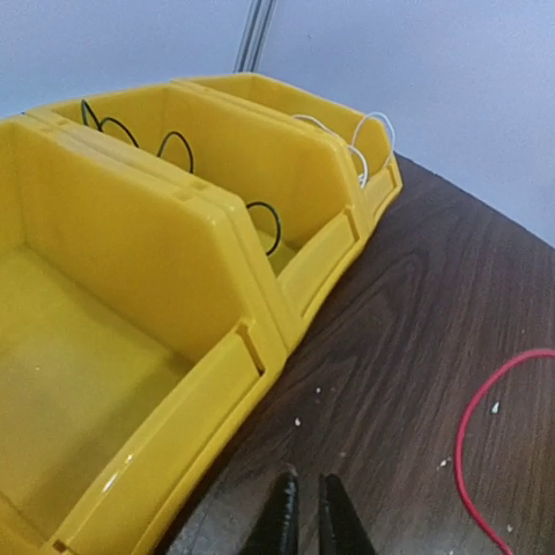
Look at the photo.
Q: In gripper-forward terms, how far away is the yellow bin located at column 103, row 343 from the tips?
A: ~7.3 centimetres
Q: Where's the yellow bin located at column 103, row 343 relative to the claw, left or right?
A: left
